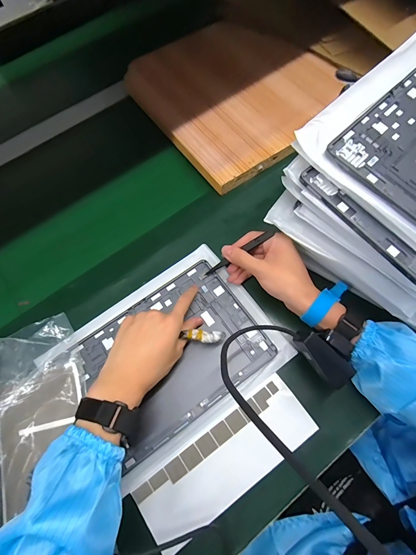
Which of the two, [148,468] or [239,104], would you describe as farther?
[239,104]

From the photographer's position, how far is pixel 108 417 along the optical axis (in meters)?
0.288

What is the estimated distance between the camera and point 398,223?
0.987ft

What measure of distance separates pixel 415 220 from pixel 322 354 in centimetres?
16.5

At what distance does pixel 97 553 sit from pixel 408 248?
1.259 ft

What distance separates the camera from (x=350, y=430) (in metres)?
0.367

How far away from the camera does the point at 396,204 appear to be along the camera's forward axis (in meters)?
0.302

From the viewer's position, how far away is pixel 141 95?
22.51 inches

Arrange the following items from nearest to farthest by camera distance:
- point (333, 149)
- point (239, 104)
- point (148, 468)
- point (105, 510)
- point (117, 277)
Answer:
point (105, 510) → point (333, 149) → point (148, 468) → point (117, 277) → point (239, 104)

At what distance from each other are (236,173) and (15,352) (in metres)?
0.396

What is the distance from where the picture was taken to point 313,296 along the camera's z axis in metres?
0.364

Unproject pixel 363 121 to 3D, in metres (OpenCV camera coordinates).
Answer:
(0.176, -0.177, 0.342)

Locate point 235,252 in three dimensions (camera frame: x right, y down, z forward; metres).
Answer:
(0.036, -0.033, 0.395)

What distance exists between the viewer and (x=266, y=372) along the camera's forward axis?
38.7 cm

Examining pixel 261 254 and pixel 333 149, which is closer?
pixel 333 149

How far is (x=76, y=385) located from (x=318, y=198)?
359mm

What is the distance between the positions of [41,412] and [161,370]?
0.166 metres

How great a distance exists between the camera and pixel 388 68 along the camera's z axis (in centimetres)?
37.0

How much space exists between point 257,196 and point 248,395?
29.8 cm

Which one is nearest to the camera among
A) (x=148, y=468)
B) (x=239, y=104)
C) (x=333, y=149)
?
(x=333, y=149)

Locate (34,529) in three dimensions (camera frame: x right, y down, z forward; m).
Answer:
(-0.125, 0.181, 0.217)

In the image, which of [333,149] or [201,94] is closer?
[333,149]

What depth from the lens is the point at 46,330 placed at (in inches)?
15.49
